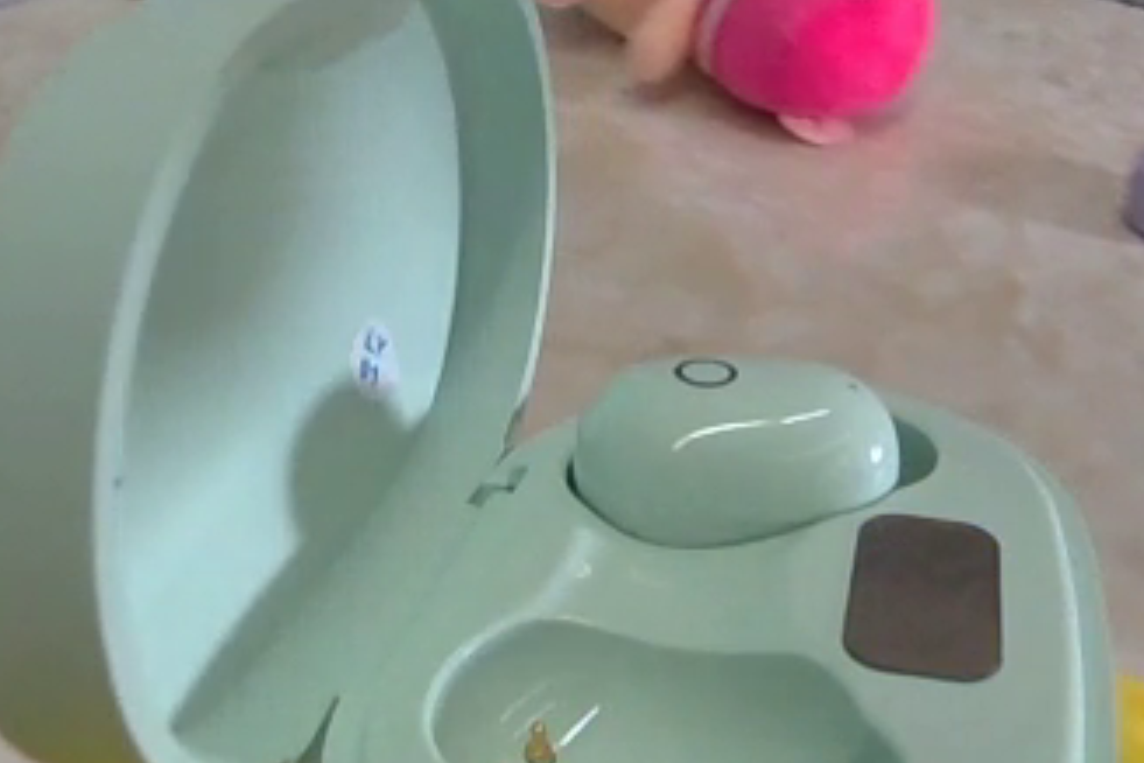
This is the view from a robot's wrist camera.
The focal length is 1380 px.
1. Please, the length of the seated earbud seen at (704, 449) (metres)?
0.021 meters
2. Using depth, how far is the seated earbud seen at (704, 449) from the lid seen at (236, 344) (metres)?
0.028 meters
3. How far from the camera would you say the lid seen at (236, 344) is (metres)?
0.077 meters
4. Please report the distance between the lens and the mint-green charging case seen at (253, 554). Answer in metres.
0.077 meters
